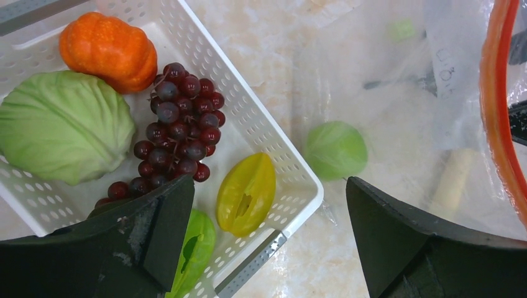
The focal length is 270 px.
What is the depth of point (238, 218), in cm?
28.2
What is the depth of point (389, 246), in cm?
9.4
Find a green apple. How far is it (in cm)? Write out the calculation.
Location: (335, 155)
Endpoints: (325, 122), (343, 177)
Apparent span = √((343 − 325)² + (177 − 122)²) = 58 px
Actual span ≈ 7.1 cm
Depth = focal length × actual span ÷ apparent span = 270 × 7.1 ÷ 58 = 33.1 cm
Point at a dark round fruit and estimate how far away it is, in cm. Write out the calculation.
Location: (143, 147)
Endpoints: (137, 157), (148, 141)
Apparent span = √((148 − 137)² + (157 − 141)²) = 19 px
Actual span ≈ 2.0 cm
Depth = focal length × actual span ÷ apparent span = 270 × 2.0 ÷ 19 = 28.4 cm
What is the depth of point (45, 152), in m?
0.204
